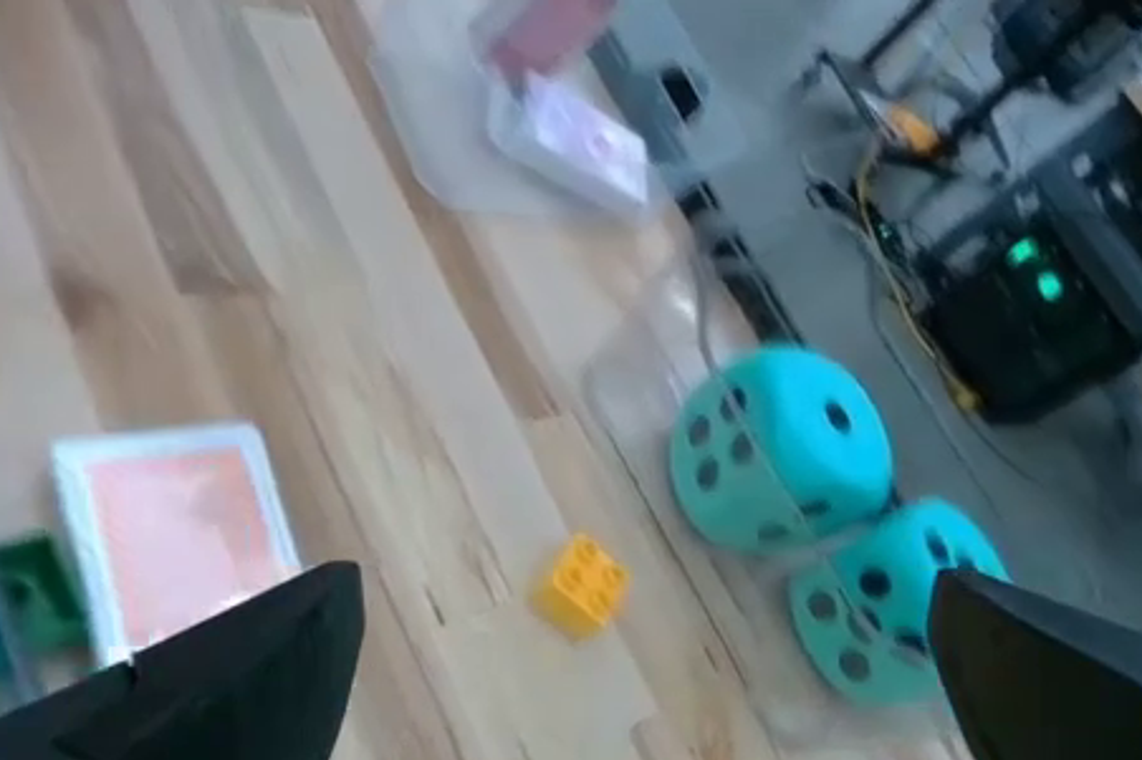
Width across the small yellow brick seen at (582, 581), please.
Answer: 3.5 cm.
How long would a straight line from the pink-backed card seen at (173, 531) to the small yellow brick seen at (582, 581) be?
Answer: 15.9 cm.
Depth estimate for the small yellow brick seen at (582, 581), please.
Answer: 34.8 cm.
